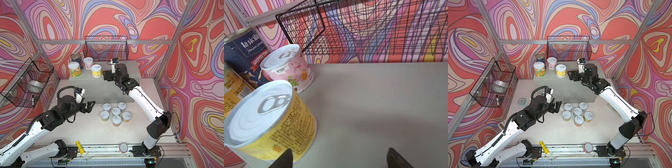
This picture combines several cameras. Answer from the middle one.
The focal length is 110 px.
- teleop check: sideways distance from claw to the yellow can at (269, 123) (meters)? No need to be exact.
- It comes to 0.06 m left.
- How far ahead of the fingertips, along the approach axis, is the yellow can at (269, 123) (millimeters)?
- 12 mm along the approach axis.
